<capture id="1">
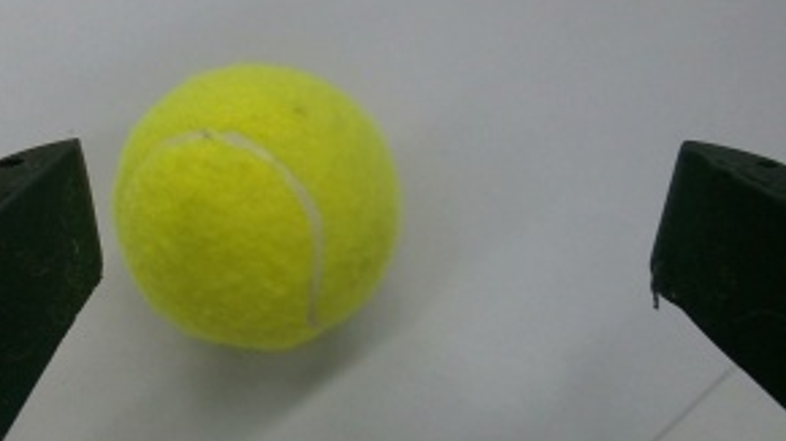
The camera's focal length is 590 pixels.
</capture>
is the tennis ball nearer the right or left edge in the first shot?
left
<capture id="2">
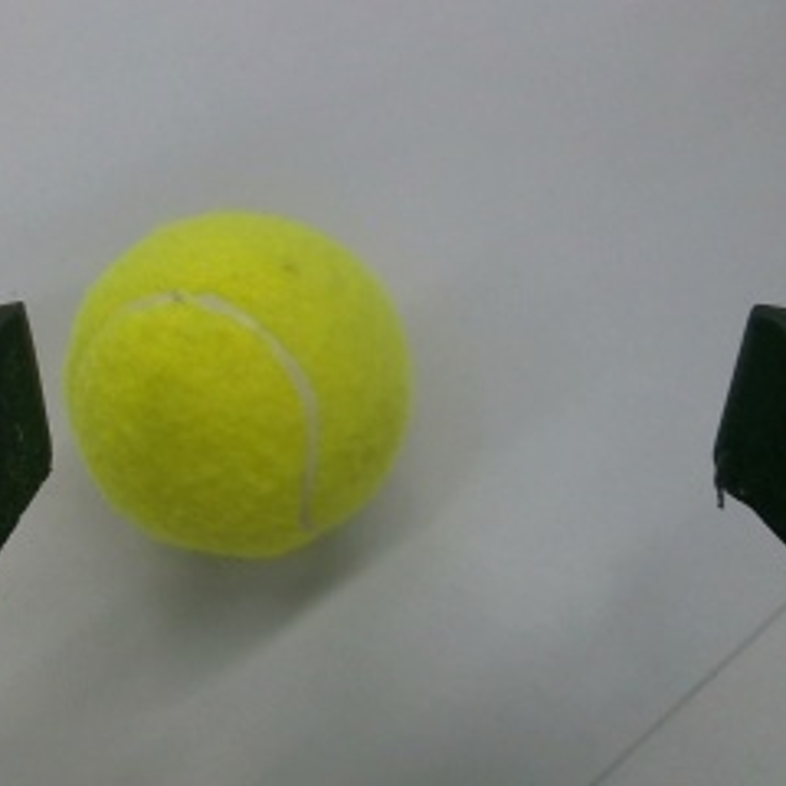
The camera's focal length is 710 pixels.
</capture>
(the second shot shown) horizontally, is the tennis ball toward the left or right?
left
